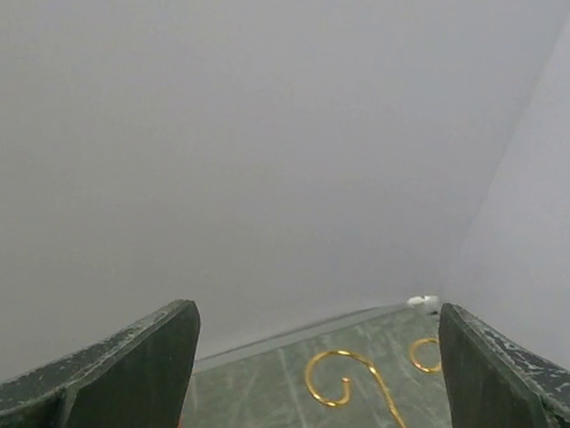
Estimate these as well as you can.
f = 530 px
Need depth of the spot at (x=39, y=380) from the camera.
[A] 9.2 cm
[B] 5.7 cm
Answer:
[A] 9.2 cm
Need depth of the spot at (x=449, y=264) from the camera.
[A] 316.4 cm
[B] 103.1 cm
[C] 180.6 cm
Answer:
[B] 103.1 cm
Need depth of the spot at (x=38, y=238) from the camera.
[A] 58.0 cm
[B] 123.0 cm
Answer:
[A] 58.0 cm
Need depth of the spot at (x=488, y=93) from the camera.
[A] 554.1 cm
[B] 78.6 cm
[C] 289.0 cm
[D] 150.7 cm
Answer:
[B] 78.6 cm
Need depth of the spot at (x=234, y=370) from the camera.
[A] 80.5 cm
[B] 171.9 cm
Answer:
[A] 80.5 cm
